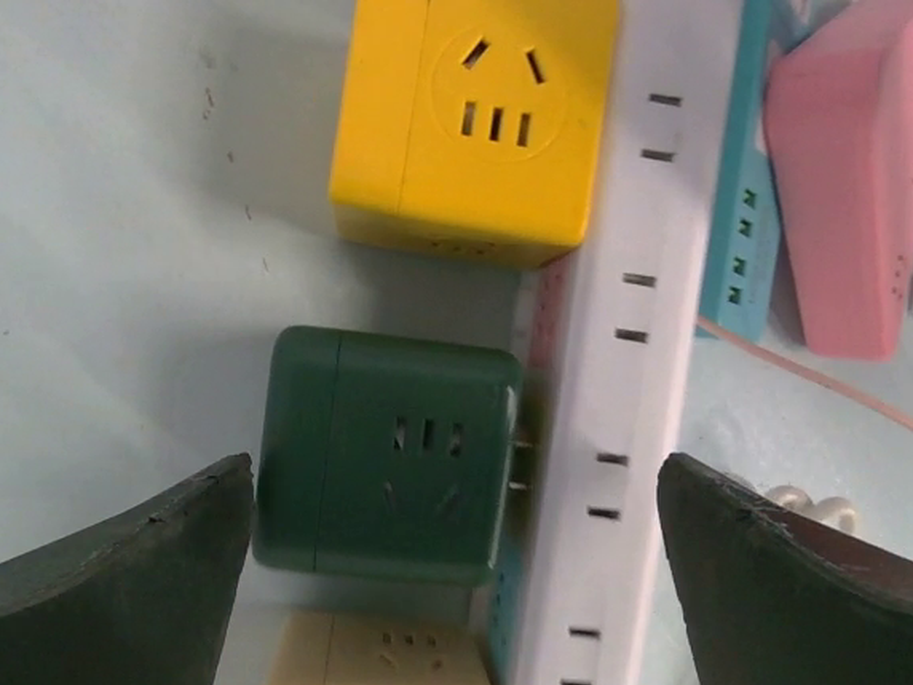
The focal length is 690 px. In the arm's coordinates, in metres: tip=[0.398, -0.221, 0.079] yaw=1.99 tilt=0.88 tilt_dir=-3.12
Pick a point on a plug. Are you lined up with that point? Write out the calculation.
Plug: pixel (478, 79)
Going straight down, the gripper lands at: (445, 468)
Gap right in the picture ≈ 0.010 m
Gap up in the picture ≈ 0.086 m
Picture right, in the arm's axes = (cos(yaw), sin(yaw)) = (cos(1.99), sin(1.99)) = (-0.407, 0.913)
Picture up, in the arm's axes = (-sin(yaw), cos(yaw)) = (-0.913, -0.407)
Move = gap right * picture right + gap up * picture up = 0.010 * (-0.407, 0.913) + 0.086 * (-0.913, -0.407) = (-0.083, -0.026) m
Target = tip + move = (0.398, -0.221) + (-0.083, -0.026) = (0.315, -0.247) m
Length of the move = sqrt((-0.083)^2 + (-0.026)^2) = 0.087 m
Lined up (within 0.02 m)? 0.087 >= 0.02, so no
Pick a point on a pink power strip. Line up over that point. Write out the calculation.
Pink power strip: pixel (857, 83)
Going straight down, the gripper lands at: (445, 468)
Gap right in the picture ≈ 0.138 m
Gap up in the picture ≈ 0.104 m
Picture right, in the arm's axes = (cos(yaw), sin(yaw)) = (cos(1.99), sin(1.99)) = (-0.407, 0.913)
Picture up, in the arm's axes = (-sin(yaw), cos(yaw)) = (-0.913, -0.407)
Move = gap right * picture right + gap up * picture up = 0.138 * (-0.407, 0.913) + 0.104 * (-0.913, -0.407) = (-0.151, 0.084) m
Target = tip + move = (0.398, -0.221) + (-0.151, 0.084) = (0.247, -0.137) m
Length of the move = sqrt((-0.151)^2 + 0.084^2) = 0.173 m
Already lined up (within 0.02 m)? 0.173 >= 0.02, so no
